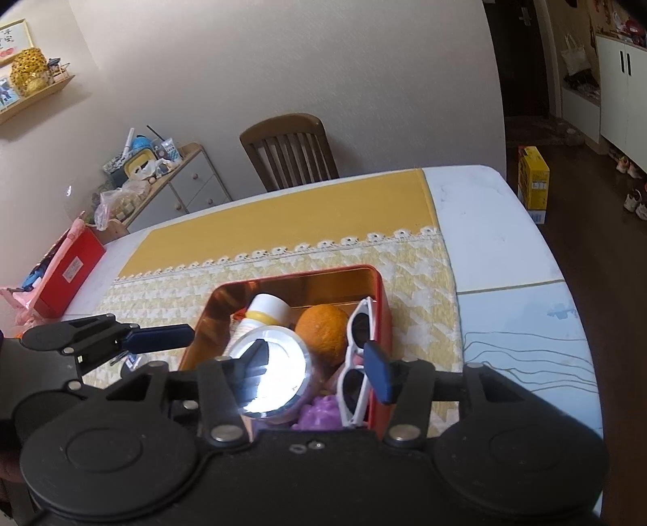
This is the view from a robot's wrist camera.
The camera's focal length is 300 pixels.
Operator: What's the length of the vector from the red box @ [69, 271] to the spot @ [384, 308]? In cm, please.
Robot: about 89.1 centimetres
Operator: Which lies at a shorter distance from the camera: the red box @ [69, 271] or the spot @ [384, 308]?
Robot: the spot @ [384, 308]
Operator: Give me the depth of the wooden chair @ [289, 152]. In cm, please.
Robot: about 114.8 centimetres
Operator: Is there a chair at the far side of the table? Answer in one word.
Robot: Yes
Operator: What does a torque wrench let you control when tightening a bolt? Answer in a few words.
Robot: How much turning force is applied
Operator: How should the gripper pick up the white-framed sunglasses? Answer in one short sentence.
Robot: Grip them gently by the frame, without squeezing or scratching the lenses.
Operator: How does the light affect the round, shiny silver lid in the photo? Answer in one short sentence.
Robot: It makes a bright, washed-out glare on the lid's surface.
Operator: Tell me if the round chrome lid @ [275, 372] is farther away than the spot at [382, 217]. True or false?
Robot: false
